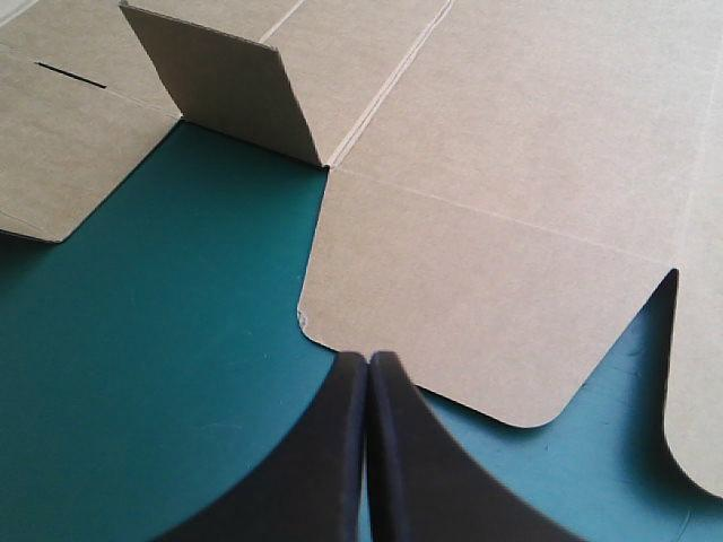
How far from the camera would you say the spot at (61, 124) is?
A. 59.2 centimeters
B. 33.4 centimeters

B

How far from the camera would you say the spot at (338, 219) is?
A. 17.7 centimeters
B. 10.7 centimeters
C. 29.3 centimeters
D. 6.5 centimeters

C

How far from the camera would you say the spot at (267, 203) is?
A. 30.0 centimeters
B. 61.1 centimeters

A

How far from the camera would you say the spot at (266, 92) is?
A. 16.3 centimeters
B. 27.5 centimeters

B

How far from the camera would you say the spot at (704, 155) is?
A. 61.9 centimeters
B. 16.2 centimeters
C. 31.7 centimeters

C

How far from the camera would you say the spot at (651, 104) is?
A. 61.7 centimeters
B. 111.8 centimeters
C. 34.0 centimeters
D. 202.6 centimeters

C

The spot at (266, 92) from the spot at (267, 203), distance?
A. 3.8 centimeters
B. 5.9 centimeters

B

